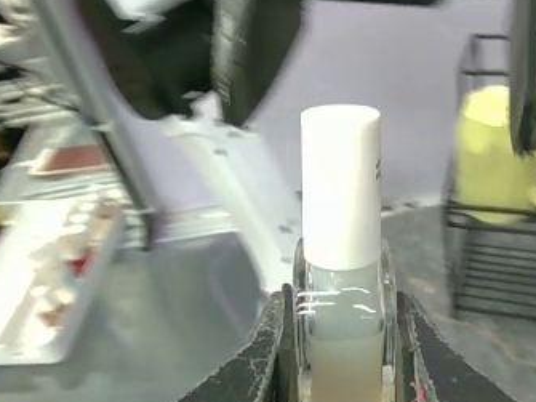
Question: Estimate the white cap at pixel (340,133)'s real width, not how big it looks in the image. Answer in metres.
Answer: Measured across, the white cap at pixel (340,133) comes to 0.015 metres.

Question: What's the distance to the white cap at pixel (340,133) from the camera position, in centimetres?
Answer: The range from the camera to the white cap at pixel (340,133) is 11.4 centimetres.

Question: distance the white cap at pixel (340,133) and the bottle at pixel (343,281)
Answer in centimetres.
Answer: The direct distance between the white cap at pixel (340,133) and the bottle at pixel (343,281) works out to 2.9 centimetres.

